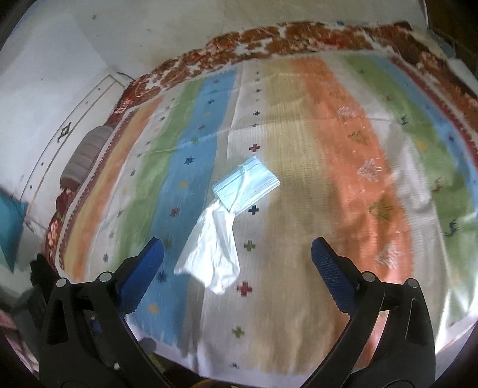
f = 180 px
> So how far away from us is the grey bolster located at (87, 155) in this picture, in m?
0.663 m
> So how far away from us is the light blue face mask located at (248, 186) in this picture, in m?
0.282 m
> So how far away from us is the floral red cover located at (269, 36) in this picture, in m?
0.646 m
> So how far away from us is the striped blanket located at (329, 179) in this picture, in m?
0.250 m
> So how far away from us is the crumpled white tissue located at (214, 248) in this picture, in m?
0.227 m
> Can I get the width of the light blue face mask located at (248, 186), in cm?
5.9 cm
